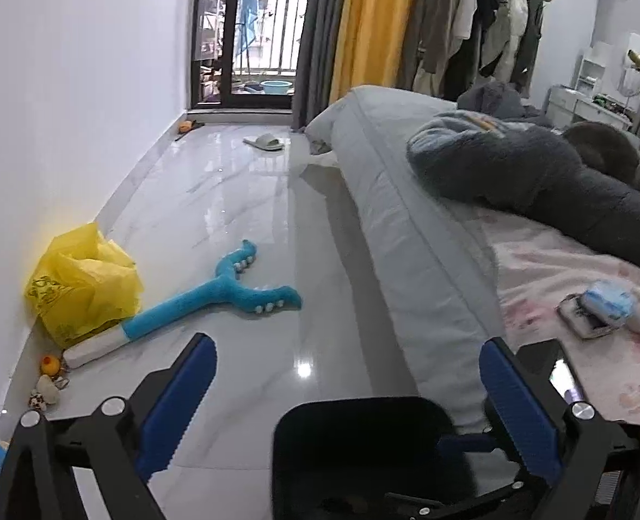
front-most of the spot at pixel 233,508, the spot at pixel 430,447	The spot at pixel 430,447.
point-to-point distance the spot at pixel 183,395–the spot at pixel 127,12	1393 millimeters.
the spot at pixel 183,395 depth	90 millimeters.
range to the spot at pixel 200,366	104 millimeters.
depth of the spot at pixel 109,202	1010 millimeters.
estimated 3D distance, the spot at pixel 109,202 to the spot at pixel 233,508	1028 millimeters.
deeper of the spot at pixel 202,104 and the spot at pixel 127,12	The spot at pixel 202,104.
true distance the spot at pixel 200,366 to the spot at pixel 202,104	2361 millimeters.
